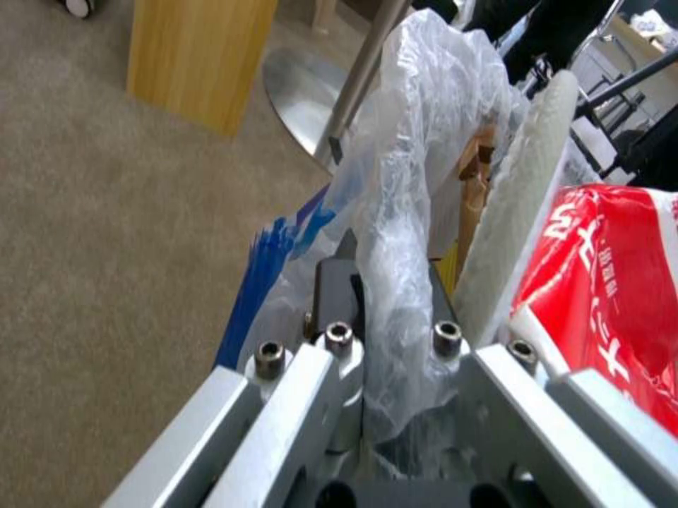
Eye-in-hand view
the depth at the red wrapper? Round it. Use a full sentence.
In this image, the depth of the red wrapper is roughly 15 centimeters.

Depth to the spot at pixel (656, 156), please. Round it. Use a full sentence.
From the lens, the spot at pixel (656, 156) is about 104 centimeters away.

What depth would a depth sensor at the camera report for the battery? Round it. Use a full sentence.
This photo doesn't show any battery.

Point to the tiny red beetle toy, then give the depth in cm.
I can't see the tiny red beetle toy here.

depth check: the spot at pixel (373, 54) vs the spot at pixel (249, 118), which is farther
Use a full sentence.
Measured from the camera, the farther of the spot at pixel (373, 54) and the spot at pixel (249, 118) is the spot at pixel (373, 54).

